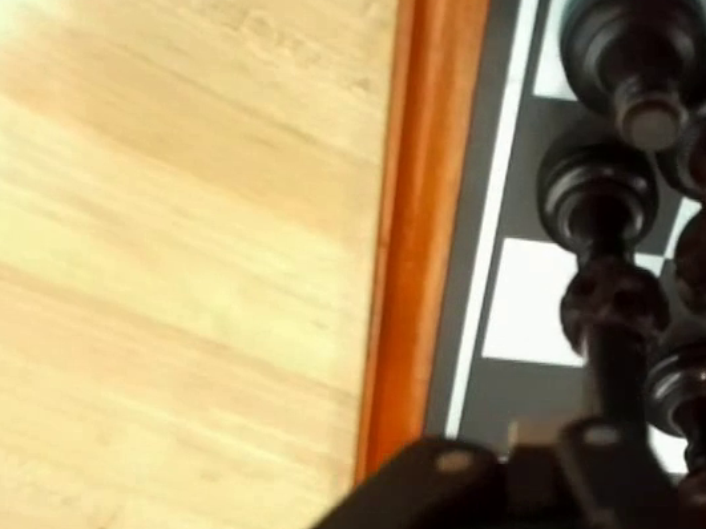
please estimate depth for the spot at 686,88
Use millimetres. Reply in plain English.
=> The spot at 686,88 is at a depth of 188 mm.
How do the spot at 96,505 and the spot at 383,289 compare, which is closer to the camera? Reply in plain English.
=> Between the spot at 96,505 and the spot at 383,289, the lens is nearest to the spot at 383,289.
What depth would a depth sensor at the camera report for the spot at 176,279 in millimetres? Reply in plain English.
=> The spot at 176,279 appears at a camera distance of 280 mm.
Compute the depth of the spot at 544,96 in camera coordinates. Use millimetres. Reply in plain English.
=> The spot at 544,96 has a depth from the camera of 207 mm.
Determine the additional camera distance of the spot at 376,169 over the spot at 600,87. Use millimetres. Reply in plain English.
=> The spot at 376,169 is more remote from the camera than the spot at 600,87 by 62 mm.
